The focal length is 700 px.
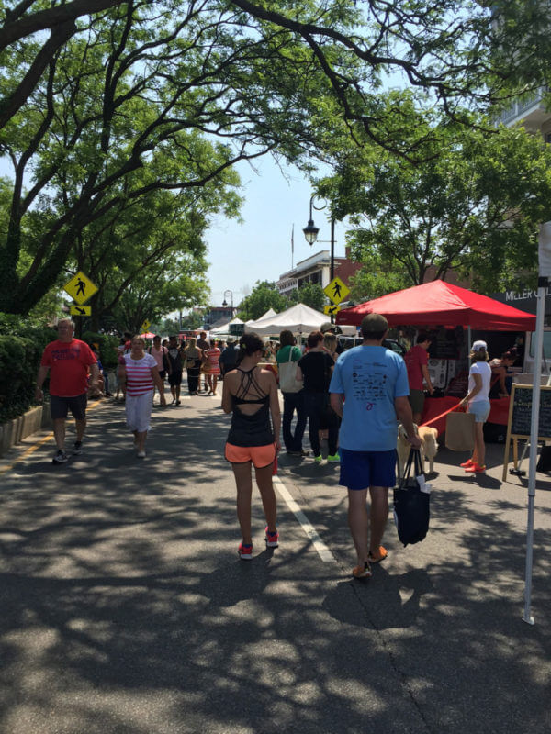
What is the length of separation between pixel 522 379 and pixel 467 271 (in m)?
13.5

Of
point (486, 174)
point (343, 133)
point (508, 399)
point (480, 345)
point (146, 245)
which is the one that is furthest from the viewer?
point (146, 245)

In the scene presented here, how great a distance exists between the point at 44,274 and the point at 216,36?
7432mm

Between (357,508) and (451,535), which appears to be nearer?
(357,508)

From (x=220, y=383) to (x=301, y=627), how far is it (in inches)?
1088

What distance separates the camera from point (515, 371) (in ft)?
48.2

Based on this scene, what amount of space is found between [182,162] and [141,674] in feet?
65.1

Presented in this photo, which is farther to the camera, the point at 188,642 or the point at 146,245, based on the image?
the point at 146,245

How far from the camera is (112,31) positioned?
56.5 feet

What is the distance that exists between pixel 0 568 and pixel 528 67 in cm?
782

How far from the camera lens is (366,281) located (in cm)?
4006

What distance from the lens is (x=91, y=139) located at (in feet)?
60.5

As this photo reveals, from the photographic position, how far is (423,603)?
4.55 meters

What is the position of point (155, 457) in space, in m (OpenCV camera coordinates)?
(-1.73, 1.30, 10.10)

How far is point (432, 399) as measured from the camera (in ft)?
39.6

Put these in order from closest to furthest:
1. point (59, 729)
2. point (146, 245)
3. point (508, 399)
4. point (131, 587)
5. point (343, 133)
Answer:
1. point (59, 729)
2. point (131, 587)
3. point (508, 399)
4. point (343, 133)
5. point (146, 245)

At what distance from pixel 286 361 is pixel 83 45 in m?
13.4

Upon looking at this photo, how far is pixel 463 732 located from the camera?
2979 millimetres

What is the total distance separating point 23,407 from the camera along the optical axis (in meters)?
11.9

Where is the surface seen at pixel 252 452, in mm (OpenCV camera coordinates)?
(-180, 661, 5398)

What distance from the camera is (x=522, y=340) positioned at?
1525 centimetres

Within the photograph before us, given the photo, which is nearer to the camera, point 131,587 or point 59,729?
point 59,729

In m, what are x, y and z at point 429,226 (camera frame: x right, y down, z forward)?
(5.37, -4.92, 24.45)
